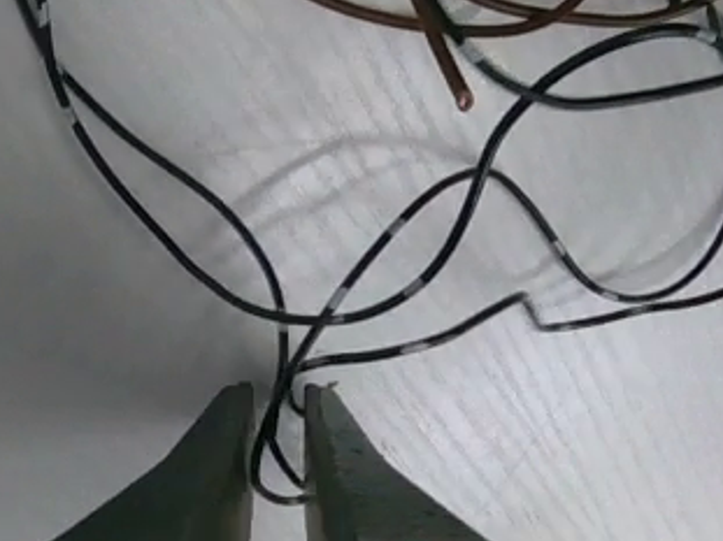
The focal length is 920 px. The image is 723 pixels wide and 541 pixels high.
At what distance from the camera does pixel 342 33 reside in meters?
0.133

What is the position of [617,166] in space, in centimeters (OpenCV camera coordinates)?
(4.0, -1.7, 15.3)

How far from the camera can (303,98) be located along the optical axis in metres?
0.134

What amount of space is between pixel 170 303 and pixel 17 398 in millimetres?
29

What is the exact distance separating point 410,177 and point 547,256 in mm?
29

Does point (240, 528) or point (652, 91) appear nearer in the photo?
point (240, 528)

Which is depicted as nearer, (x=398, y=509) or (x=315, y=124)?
(x=398, y=509)

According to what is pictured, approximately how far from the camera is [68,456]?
0.476 ft

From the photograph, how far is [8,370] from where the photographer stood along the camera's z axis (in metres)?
0.137

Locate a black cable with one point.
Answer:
(66, 101)

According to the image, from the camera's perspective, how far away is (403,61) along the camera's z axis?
0.137 meters

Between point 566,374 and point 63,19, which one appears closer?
point 63,19

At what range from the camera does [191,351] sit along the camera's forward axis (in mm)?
145

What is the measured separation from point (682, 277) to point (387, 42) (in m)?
0.070

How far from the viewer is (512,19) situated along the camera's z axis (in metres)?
0.140

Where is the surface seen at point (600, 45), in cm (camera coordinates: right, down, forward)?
(3.6, -3.4, 14.5)

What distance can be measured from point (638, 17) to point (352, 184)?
51 mm

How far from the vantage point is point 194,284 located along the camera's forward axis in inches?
5.53
